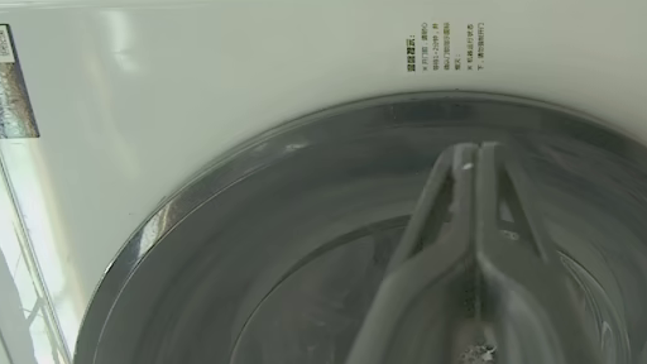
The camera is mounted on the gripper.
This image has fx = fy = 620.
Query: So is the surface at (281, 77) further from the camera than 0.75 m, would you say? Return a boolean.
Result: false
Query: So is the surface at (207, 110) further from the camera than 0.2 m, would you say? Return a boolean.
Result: true
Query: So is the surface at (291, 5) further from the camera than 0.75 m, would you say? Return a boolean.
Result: false
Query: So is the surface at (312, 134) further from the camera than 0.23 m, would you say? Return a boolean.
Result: true
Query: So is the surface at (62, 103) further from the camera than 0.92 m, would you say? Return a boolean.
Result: false
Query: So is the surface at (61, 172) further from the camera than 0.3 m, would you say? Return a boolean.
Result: true
